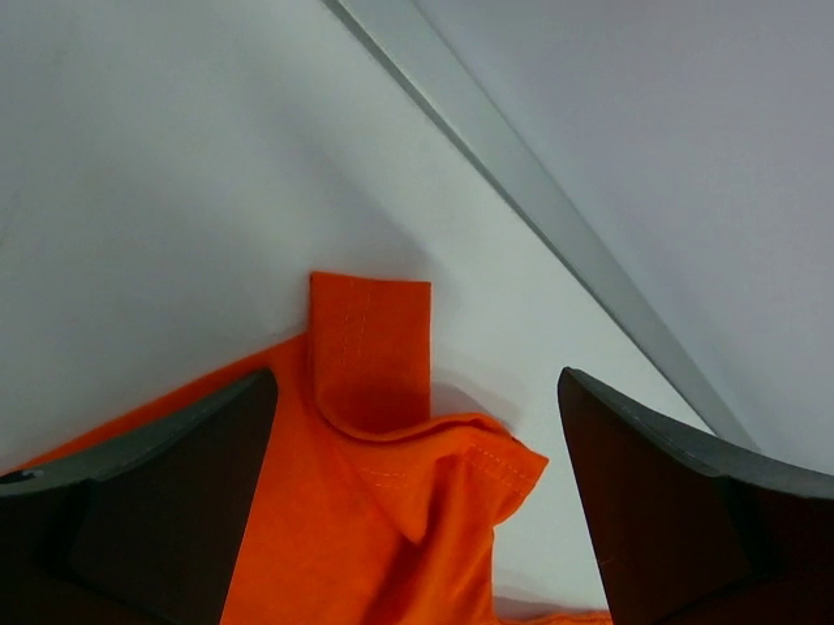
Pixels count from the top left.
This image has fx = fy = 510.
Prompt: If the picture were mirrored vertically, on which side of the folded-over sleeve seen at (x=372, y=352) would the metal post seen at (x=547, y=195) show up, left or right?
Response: right

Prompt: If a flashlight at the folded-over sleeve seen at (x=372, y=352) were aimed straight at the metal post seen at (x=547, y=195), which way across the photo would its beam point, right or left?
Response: right

